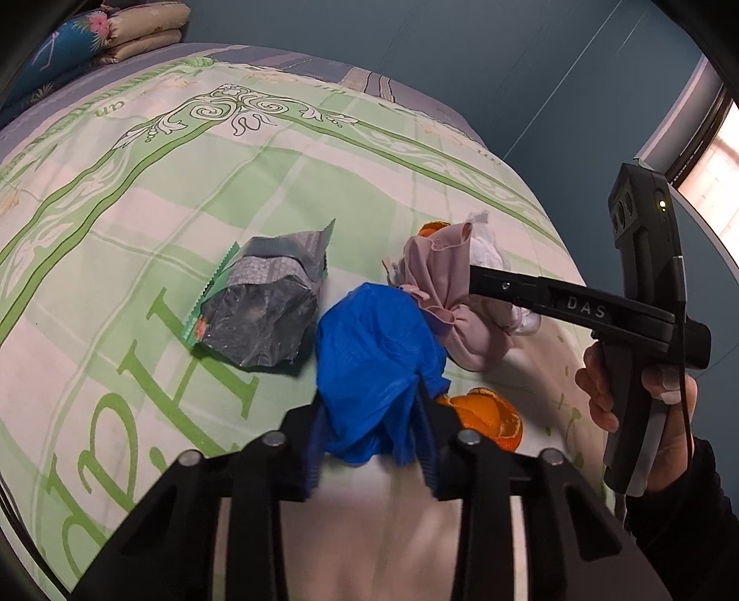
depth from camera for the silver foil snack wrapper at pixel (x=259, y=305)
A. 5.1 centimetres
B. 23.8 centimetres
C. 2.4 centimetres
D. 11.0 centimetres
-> D
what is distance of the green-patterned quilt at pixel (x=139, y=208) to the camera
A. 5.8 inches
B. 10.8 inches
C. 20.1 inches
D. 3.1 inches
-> A
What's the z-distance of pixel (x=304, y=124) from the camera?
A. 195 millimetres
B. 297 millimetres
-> B
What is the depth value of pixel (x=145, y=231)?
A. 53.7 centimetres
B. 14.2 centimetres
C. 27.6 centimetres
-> B
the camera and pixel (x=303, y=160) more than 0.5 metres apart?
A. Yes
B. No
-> B
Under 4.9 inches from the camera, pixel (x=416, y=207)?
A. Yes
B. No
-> B
